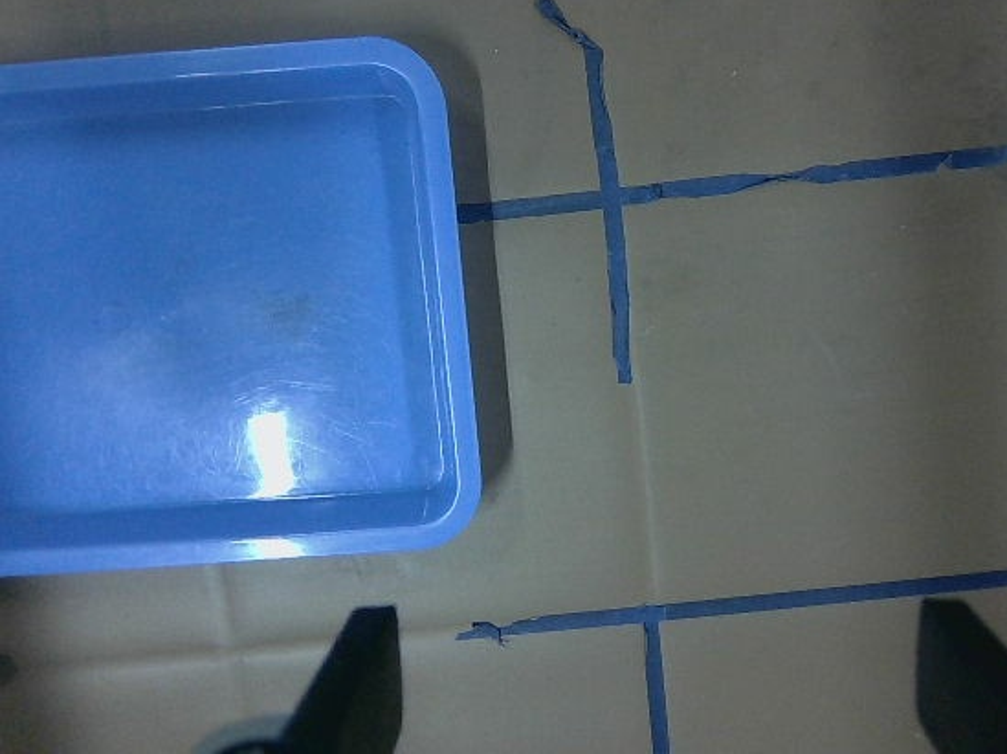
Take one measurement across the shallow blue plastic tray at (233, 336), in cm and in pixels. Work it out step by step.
Physical span ≈ 26.4 cm
Edges: (209, 50), (242, 559)
Span in the image = sqrt((242 - 209)^2 + (559 - 50)^2) = 510 px
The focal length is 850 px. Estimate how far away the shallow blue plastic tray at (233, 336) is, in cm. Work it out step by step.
Depth = focal length * physical span / span in the image = 850 * 26.4 / 510 = 44.0 cm
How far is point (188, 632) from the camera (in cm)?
49.6
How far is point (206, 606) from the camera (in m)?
0.494
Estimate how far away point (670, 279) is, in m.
0.462
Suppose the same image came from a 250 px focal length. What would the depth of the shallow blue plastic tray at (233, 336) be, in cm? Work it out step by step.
Depth = focal length * physical span / span in the image = 250 * 26.4 / 510 = 12.9 cm
